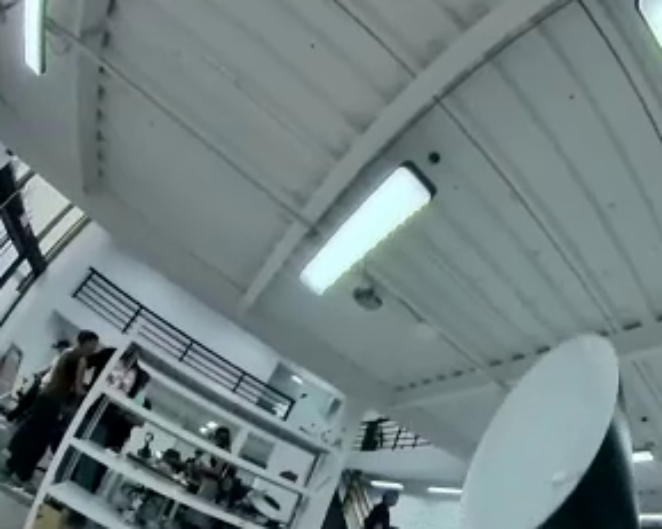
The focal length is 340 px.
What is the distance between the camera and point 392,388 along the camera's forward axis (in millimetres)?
3866

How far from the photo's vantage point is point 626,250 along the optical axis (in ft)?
4.809

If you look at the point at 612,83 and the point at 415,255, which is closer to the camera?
the point at 612,83

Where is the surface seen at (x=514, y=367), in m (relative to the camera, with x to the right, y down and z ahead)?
(1.456, 0.801, 2.458)

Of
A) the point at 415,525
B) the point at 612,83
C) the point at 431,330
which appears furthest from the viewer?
the point at 415,525

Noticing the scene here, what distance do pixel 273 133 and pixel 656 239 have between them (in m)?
2.221

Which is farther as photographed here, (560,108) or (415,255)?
(415,255)

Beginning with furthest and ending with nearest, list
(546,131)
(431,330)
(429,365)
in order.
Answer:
(429,365), (431,330), (546,131)

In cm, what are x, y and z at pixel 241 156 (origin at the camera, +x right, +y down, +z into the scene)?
(-58.9, -69.8, 243.7)

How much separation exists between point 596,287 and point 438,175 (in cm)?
117.4

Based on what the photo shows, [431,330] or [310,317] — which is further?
[310,317]

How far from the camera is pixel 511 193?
1675 mm

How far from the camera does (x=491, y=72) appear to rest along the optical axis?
4.529 ft

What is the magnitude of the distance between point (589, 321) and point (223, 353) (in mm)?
7936

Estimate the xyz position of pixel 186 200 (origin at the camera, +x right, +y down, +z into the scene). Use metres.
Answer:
(-1.182, -0.543, 3.062)

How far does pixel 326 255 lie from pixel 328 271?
0.126 metres

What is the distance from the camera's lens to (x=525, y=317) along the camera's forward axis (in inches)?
85.10

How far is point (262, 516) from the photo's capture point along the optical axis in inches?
97.34

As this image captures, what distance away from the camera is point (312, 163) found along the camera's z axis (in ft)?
7.221

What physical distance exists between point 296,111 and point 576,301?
6.599 feet

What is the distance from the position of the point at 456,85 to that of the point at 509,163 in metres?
0.445

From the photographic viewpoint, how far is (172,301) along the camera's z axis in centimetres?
820.4

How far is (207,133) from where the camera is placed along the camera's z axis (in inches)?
96.13
